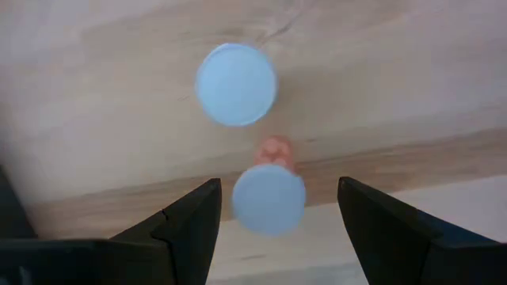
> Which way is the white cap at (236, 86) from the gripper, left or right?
Left
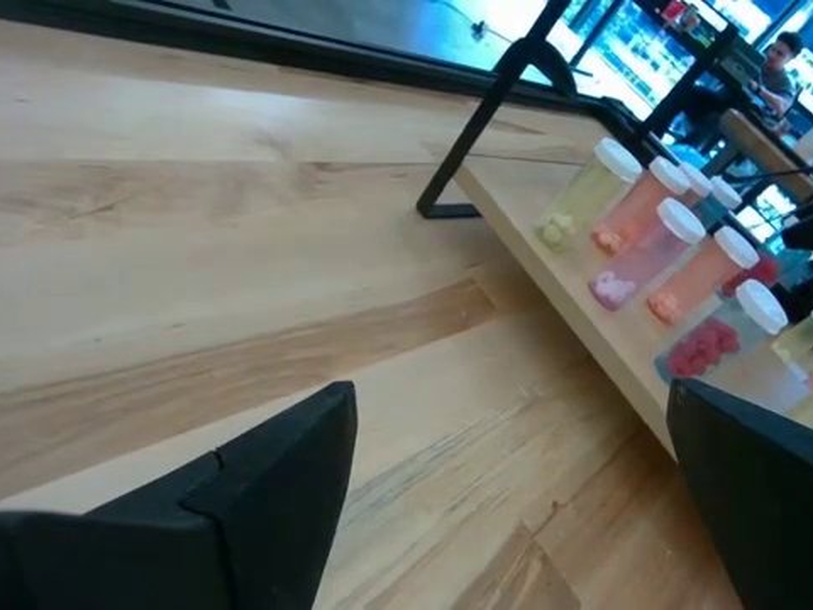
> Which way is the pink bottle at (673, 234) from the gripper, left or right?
Right
